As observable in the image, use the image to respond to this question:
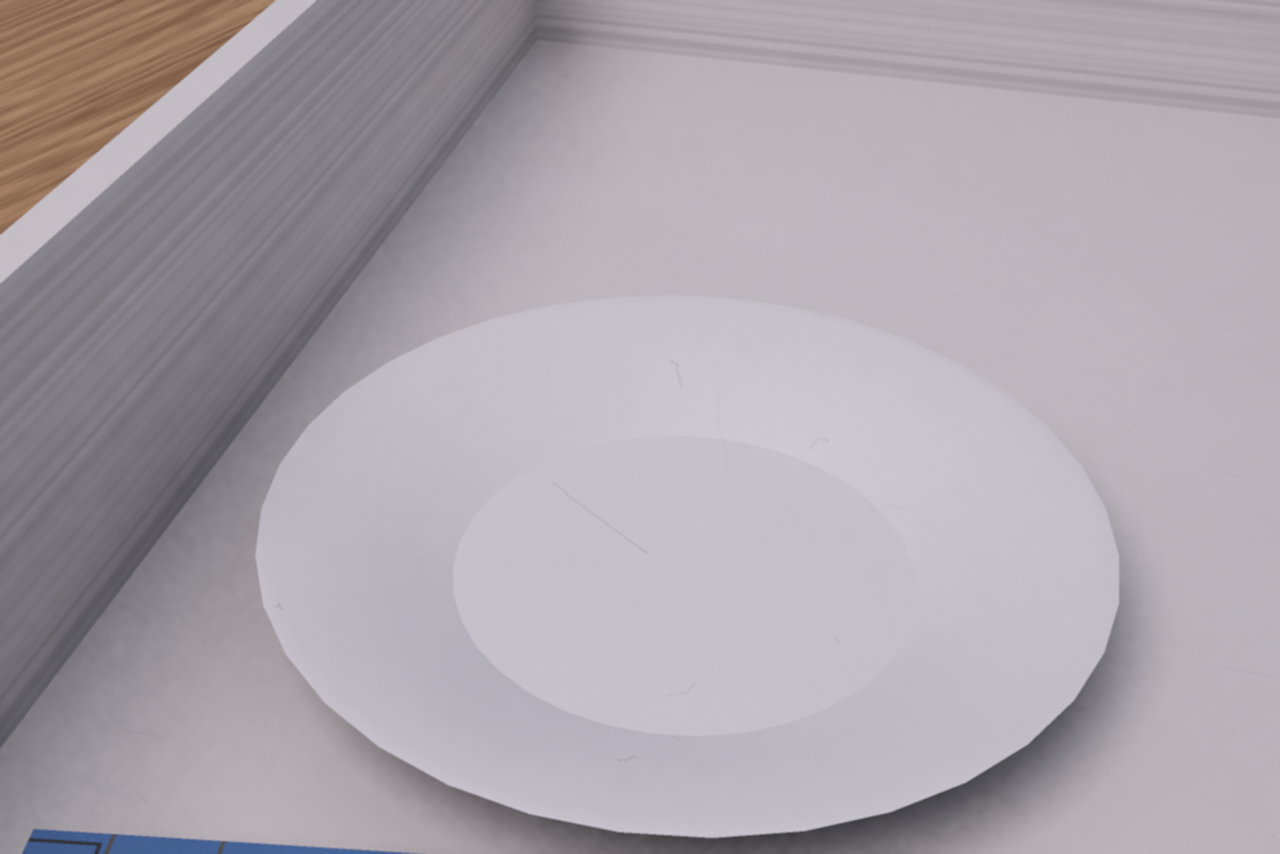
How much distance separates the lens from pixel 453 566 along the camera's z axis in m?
0.300

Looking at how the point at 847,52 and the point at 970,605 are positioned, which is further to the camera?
the point at 847,52

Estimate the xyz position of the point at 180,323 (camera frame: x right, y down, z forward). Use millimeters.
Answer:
(-87, -20, 307)

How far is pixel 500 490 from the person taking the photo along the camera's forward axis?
12.56 inches

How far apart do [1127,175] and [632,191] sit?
13.7 centimetres

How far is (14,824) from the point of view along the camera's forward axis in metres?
0.253

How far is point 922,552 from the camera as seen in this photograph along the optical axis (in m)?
0.304

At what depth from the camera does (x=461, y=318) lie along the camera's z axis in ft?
1.246

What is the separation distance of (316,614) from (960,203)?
0.232 meters

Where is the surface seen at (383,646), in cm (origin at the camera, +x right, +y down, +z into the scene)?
(-4.2, 3.6, 27.0)

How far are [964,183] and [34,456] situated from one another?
0.268 m

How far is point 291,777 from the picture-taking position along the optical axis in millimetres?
262

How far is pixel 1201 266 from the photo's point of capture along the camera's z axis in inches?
16.03

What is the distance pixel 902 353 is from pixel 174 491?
149mm

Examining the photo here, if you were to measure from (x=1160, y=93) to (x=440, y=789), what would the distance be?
13.11 inches

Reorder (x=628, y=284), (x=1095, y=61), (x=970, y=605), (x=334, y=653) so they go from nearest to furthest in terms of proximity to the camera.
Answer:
(x=334, y=653) < (x=970, y=605) < (x=628, y=284) < (x=1095, y=61)

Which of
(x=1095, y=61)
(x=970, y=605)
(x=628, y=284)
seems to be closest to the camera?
(x=970, y=605)

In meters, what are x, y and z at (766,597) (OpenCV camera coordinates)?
(0.023, 0.031, 0.294)

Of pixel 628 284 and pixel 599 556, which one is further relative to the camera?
pixel 628 284

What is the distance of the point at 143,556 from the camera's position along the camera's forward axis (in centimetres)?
30.6

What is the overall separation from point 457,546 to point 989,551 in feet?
0.322

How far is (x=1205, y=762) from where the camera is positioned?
0.269 meters

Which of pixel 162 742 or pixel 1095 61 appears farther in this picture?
pixel 1095 61
